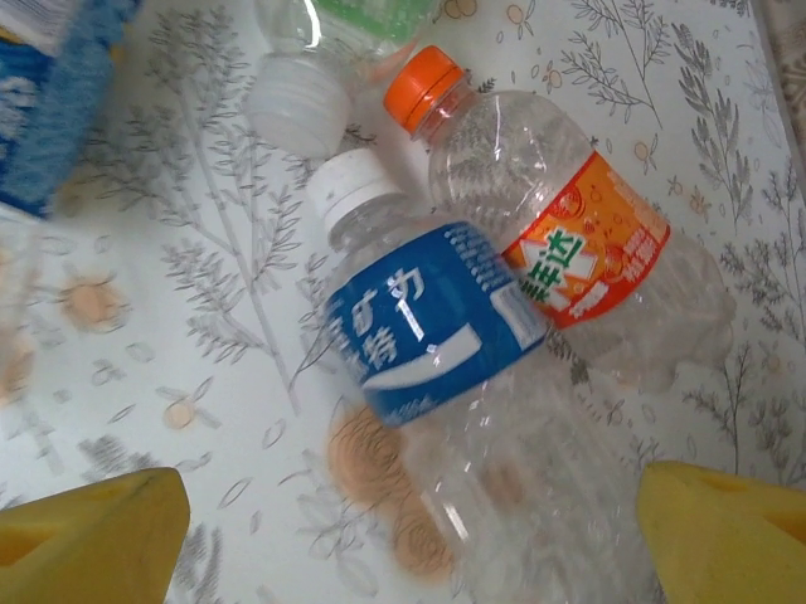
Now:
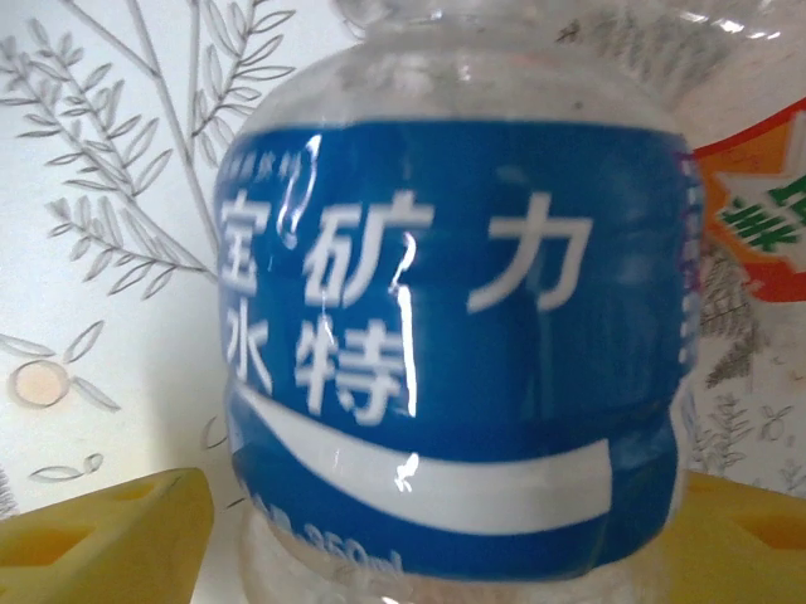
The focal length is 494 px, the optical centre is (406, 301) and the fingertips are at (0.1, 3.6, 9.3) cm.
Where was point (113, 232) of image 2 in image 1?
[217, 331]
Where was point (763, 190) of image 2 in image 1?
[538, 251]
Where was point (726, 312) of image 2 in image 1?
[560, 345]
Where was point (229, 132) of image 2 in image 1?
[272, 277]
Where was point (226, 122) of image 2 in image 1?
[270, 272]
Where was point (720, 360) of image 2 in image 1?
[570, 373]
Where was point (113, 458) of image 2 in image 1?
[218, 454]
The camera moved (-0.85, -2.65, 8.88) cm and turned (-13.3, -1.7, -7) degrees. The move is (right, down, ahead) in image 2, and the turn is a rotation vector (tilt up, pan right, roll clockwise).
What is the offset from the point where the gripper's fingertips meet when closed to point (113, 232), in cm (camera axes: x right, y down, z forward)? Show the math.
Same point in image 1: (217, 331)
Lens distortion: small
Without the rotation = (217, 331) rotated by (13.3, 1.7, 7) degrees = (235, 193)
Disparity in x = 235 - 113 = 122 px
Pixels from centre = 235 - 406 = -171 px
Depth = (focal length · move right - pixels from centre · move ahead) / disparity = (494 · (-0.85) - (-171) · 8.88) / 122 = (-419.9 - (-1518.48)) / 122 = 1098.58 / 122 = 9.0 cm
Right of the camera = (x - centre x) · depth / focal length = (113 - 406) · 9.0 / 494 = -5.3 cm
Down from the camera = (y - centre y) · depth / focal length = (232 - 301) · 9.0 / 494 = -1.3 cm
From the fingertips = (right, down, depth) - fingertips = (-5.3, -1.3, 9.0) - (0.1, 3.6, 9.3) = (-5.4, -4.9, -0.3) cm
Would the fingertips close on that exact spot? no
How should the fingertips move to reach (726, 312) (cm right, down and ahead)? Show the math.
Same point in image 1: (560, 345)
Lens distortion: small
Without the rotation = (560, 345) rotated by (13.3, 1.7, 7) degrees = (577, 250)
Disparity in x = 577 - 726 = -149 px
Pixels from centre = 577 - 406 = 171 px
Depth = (focal length · move right - pixels from centre · move ahead) / disparity = (494 · (-0.85) - 171 · 8.88) / (-149) = (-419.9 - 1518.48) / (-149) = -1938.38 / (-149) = 13.0 cm
Right of the camera = (x - centre x) · depth / focal length = (726 - 406) · 13.0 / 494 = 8.4 cm
Down from the camera = (y - centre y) · depth / focal length = (312 - 301) · 13.0 / 494 = 0.3 cm
From the fingertips = (right, down, depth) - fingertips = (8.4, 0.3, 13.0) - (0.1, 3.6, 9.3) = (8.3, -3.3, 3.7) cm
Would the fingertips close on that exact spot? no
